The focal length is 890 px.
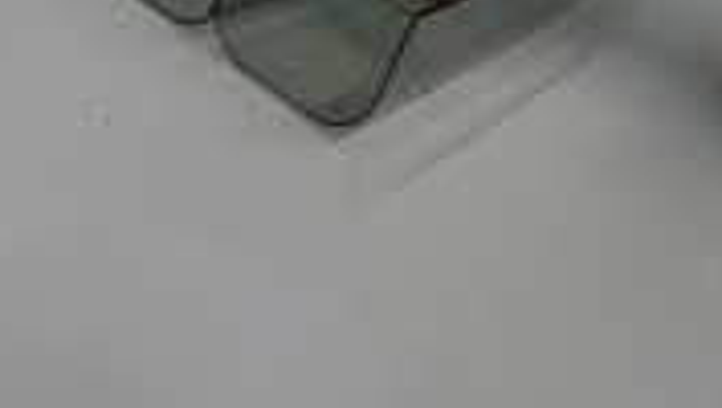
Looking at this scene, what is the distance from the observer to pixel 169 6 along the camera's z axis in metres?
0.289

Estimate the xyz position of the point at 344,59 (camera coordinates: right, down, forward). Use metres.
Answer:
(-0.006, -0.042, 0.264)

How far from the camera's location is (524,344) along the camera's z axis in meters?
0.231

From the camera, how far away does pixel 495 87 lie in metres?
0.337

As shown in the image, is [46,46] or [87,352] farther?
[46,46]

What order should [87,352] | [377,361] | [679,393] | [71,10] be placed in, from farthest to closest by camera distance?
1. [71,10]
2. [679,393]
3. [377,361]
4. [87,352]

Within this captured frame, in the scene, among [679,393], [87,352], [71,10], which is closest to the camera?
[87,352]

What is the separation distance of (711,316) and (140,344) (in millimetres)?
177

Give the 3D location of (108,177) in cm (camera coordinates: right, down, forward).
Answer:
(-6.3, -0.7, 21.6)

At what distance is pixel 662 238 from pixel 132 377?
0.192 meters

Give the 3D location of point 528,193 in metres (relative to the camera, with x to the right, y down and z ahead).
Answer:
(0.052, -0.003, 0.289)

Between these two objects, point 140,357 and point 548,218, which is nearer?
point 140,357

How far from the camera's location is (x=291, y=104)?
27.4 centimetres

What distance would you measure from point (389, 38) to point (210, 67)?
0.058 meters

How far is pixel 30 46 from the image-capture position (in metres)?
0.246

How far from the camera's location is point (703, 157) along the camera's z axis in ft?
1.182

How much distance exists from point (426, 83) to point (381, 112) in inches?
1.03

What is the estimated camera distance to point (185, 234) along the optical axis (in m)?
0.212

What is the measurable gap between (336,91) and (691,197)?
14.1 centimetres

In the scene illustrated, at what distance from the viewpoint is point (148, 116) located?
24.3 centimetres

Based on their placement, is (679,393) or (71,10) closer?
(679,393)

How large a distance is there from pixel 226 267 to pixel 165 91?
70 millimetres

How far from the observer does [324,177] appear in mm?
252
